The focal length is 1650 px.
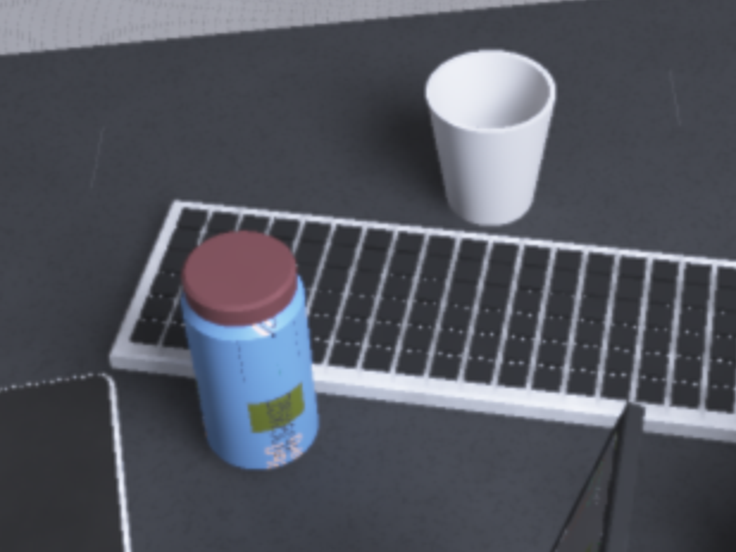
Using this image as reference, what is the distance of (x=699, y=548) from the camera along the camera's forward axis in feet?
2.739

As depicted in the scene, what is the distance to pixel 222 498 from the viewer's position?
0.874 meters

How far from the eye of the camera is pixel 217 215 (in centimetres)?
100.6

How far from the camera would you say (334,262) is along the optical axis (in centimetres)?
97.2

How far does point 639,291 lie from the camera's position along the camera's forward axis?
944mm

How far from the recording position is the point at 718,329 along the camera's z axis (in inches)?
36.23

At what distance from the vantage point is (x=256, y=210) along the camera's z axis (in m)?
1.012

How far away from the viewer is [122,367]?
0.940 m

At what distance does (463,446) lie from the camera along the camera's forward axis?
891 mm
